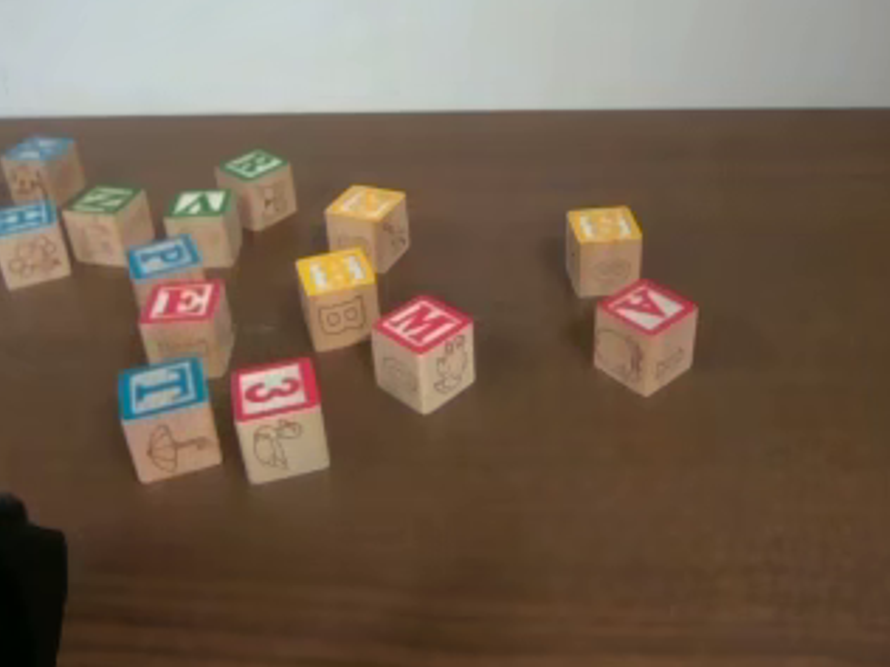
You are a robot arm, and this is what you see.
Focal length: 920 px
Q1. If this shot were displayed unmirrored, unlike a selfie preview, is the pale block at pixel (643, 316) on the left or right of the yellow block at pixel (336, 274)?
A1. right

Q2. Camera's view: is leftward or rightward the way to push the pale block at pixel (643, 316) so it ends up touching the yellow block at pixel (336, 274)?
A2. leftward

